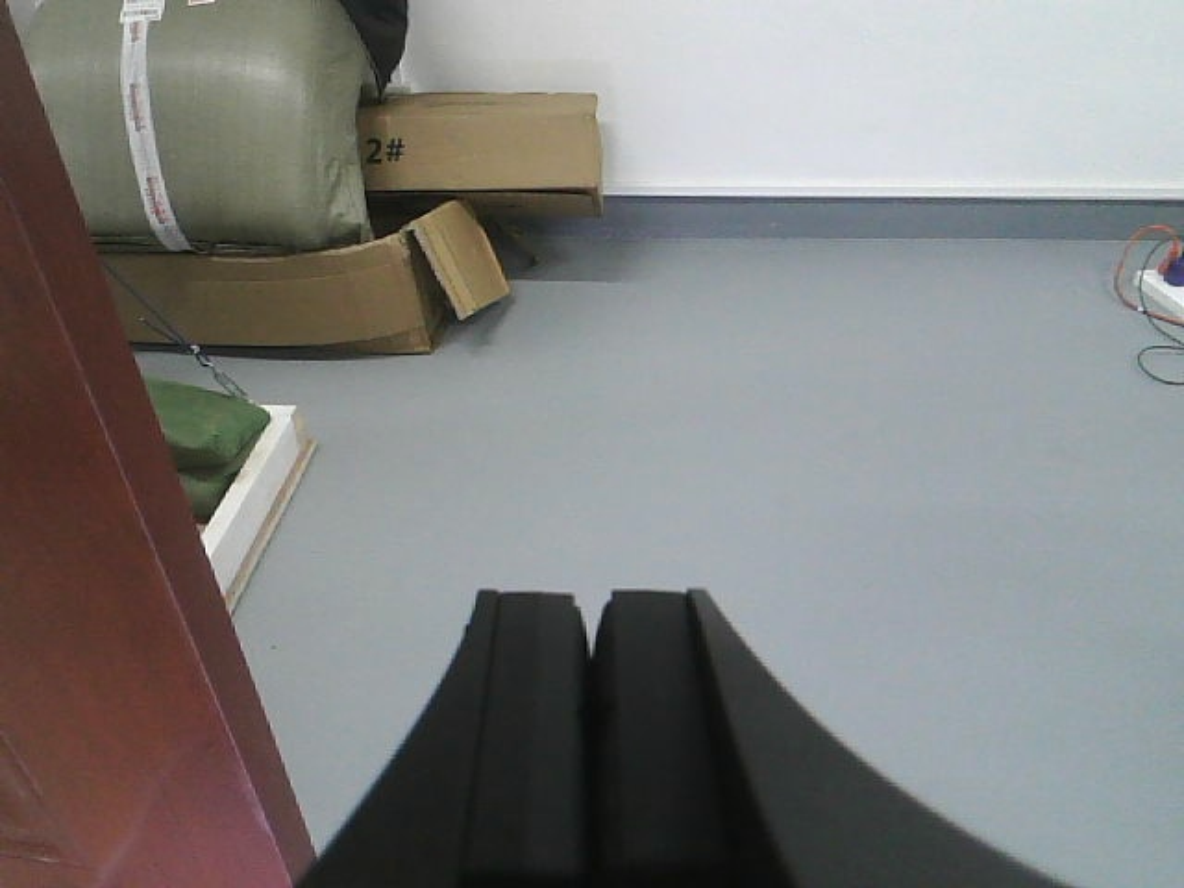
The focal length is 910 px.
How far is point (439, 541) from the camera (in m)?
1.459
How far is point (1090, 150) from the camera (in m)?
2.144
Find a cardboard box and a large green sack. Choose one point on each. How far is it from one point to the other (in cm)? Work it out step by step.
Cardboard box: at (511, 152), depth ≈ 192.6 cm
Large green sack: at (256, 82), depth ≈ 165.0 cm
Difference in the image plane ≈ 43.5 cm
Depth difference = 192.6 − 165.0 = 27.6 cm
Total distance = √(difference in the image plane² + depth difference²) = √(43.5² + 27.6²) = 51.5 cm
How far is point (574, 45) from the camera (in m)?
2.073
